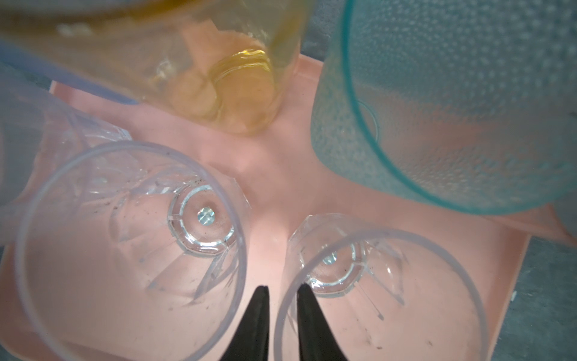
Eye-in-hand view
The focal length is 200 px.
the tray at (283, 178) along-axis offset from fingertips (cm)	8.6
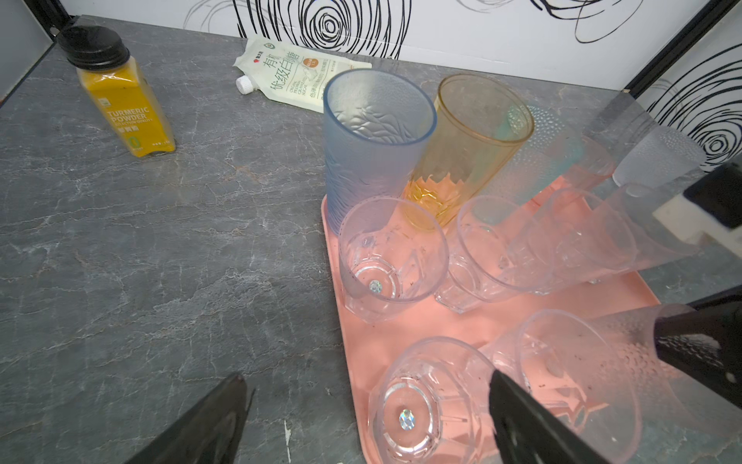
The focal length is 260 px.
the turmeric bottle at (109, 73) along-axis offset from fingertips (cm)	20.6
